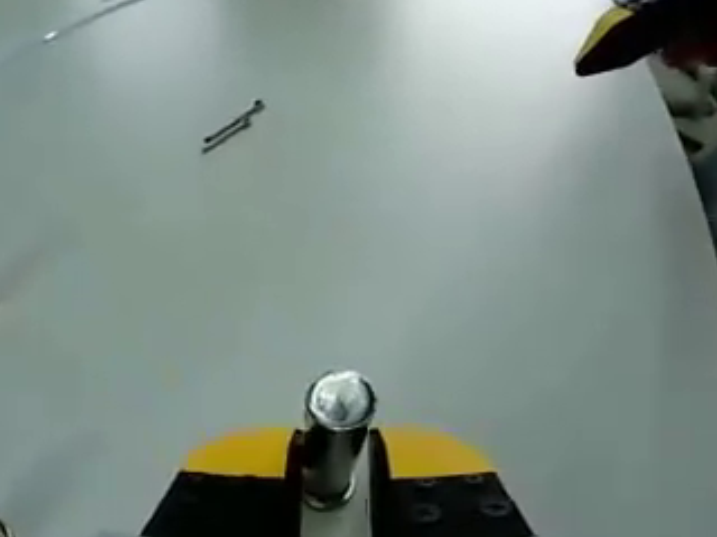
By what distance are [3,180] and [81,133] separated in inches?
2.31

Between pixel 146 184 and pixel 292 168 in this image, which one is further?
pixel 292 168

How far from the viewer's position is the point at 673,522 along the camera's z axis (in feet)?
0.420

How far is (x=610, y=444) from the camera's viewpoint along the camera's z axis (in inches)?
5.95

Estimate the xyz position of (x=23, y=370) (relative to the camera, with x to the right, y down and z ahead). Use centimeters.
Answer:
(-12.2, 4.1, 14.0)

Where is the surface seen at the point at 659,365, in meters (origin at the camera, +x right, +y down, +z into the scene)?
(0.134, 0.046, 0.177)

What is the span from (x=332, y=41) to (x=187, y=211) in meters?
0.237

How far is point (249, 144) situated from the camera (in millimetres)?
249

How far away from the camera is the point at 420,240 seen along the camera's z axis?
0.213m

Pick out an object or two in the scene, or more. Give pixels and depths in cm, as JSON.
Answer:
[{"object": "upright metal pin", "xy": [337, 428], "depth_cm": 9.5}, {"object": "loose cotter pin", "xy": [234, 124], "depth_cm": 25.7}]

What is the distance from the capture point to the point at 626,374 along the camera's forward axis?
17.3cm

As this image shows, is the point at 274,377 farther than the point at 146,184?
No

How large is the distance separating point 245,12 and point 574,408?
43.3 cm

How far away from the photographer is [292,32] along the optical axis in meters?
0.373

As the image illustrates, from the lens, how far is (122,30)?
0.359 m

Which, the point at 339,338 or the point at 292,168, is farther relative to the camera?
the point at 292,168

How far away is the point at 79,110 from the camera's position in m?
0.259

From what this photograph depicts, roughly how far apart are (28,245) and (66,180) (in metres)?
0.049
